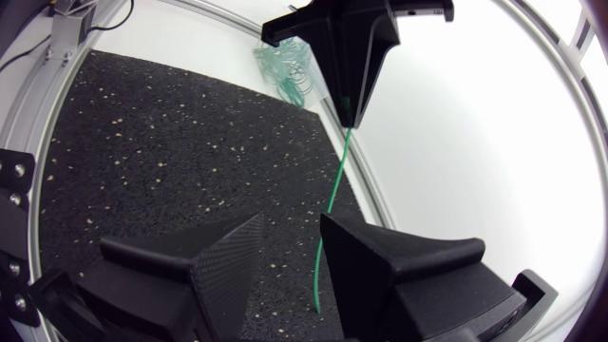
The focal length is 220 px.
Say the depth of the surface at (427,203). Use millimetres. Roughly 505 mm
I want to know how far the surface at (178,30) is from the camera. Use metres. Roughly 0.397 m
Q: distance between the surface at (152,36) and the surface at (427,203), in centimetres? Roughly 78.6 cm
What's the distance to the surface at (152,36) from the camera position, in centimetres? Roughly 32.8 cm
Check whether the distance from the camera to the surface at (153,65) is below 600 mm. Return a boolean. True
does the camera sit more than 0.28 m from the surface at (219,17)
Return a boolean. True
